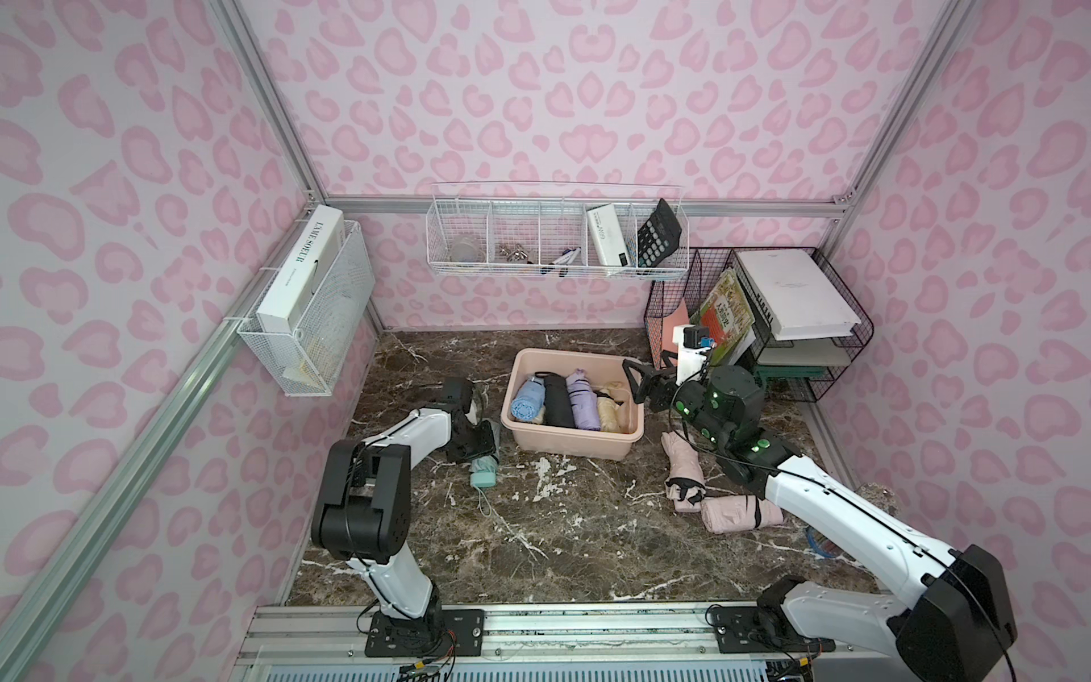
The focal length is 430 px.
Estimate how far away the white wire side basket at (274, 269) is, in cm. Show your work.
Physical size ≈ 24.8 cm
Opposite edges: (237, 328), (312, 210)
Size in pixels = √((312 − 237)² + (328 − 210)²) = 140 px
Distance from the camera = focal length × physical size ÷ size in pixels = 430 × 24.8 ÷ 140 = 76.2 cm
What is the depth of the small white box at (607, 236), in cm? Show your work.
Physical size ≈ 13.1 cm
Opposite edges: (599, 206), (615, 266)
Size in pixels = √((615 − 599)² + (266 − 206)²) = 62 px
Distance from the camera = focal length × physical size ÷ size in pixels = 430 × 13.1 ÷ 62 = 90.9 cm
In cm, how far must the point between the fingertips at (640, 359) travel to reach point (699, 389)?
12.9
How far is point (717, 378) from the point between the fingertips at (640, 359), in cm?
19.4
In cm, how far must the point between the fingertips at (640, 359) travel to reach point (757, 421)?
22.7
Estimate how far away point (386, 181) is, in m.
0.94
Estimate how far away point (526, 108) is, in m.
0.84
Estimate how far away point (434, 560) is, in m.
0.83
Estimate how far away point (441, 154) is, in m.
0.91
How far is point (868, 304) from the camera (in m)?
0.95
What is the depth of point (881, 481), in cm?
92.2
